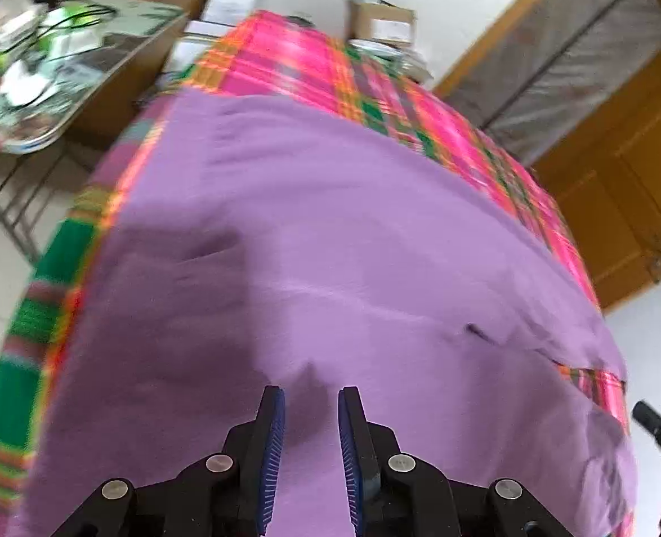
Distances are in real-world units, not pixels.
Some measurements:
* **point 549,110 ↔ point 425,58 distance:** 84.7 cm
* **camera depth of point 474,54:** 111.0 cm
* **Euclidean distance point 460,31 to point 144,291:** 144.0 cm
